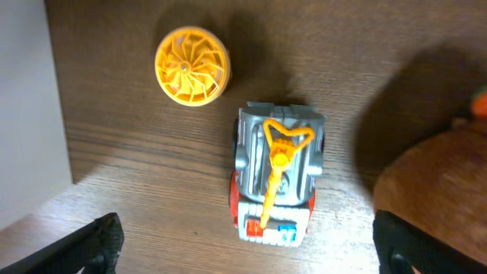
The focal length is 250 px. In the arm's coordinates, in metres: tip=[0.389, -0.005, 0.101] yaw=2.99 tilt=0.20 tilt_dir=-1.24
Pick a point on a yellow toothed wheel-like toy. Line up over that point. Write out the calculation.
Yellow toothed wheel-like toy: pixel (192, 54)
Where the gripper would land: (248, 178)
Gap right in the image ≈ -0.042 m
Gap up in the image ≈ 0.068 m
Image right, in the arm's axes = (cos(yaw), sin(yaw)) = (cos(2.99), sin(2.99)) = (-0.989, 0.151)
Image up, in the arm's axes = (-sin(yaw), cos(yaw)) = (-0.151, -0.989)
Move = gap right × image right + gap up × image up = -0.042 × (-0.989, 0.151) + 0.068 × (-0.151, -0.989) = (0.031, -0.074) m
New position = tip + move = (0.389, -0.005) + (0.031, -0.074) = (0.420, -0.079) m
Length of the move = √(0.031² + (-0.074)²) = 0.080 m
Lined up to begin with (within 0.02 m)? 0.080 ≥ 0.02, so no
